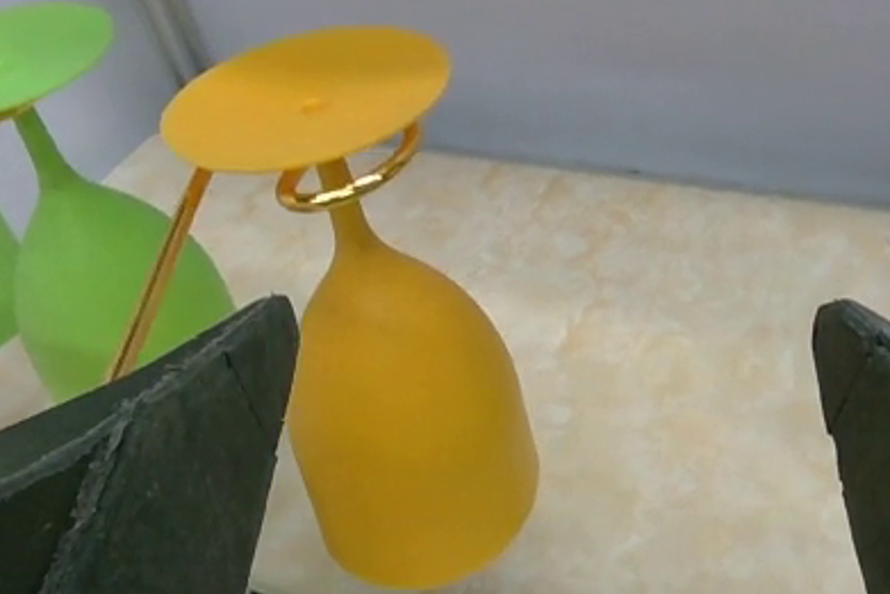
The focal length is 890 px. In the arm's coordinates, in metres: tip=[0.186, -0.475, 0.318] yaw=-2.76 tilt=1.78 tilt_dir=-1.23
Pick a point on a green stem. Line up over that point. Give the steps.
Green stem: pixel (51, 167)
Spot straight below the gripper: below the image
Error right in the image: about -0.194 m
Error up in the image: about 0.155 m
Image right, in the arm's axes = (cos(yaw), sin(yaw)) = (cos(-2.76), sin(-2.76)) = (-0.928, -0.372)
Image up, in the arm's axes = (-sin(yaw), cos(yaw)) = (0.372, -0.928)
Move = error right * image right + error up * image up = -0.194 * (-0.928, -0.372) + 0.155 * (0.372, -0.928) = (0.238, -0.072) m
New position = tip + move = (0.186, -0.475) + (0.238, -0.072) = (0.424, -0.547) m
Distance to move = sqrt(0.238^2 + (-0.072)^2) = 0.249 m
Lined up before the move (within 0.02 m)? 0.249 >= 0.02, so no
